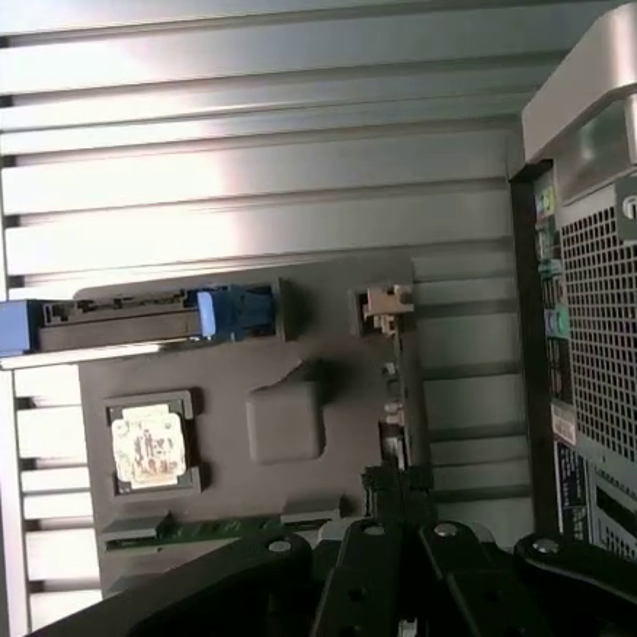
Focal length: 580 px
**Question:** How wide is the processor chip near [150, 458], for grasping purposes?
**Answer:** 44mm.

